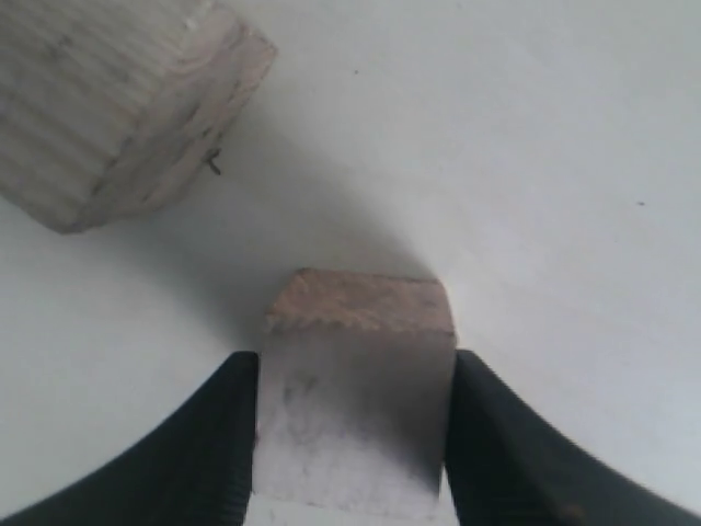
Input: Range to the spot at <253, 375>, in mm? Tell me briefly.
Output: 111 mm or so.
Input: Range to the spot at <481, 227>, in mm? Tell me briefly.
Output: 136 mm or so.
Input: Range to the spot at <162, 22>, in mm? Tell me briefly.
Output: 85 mm or so.
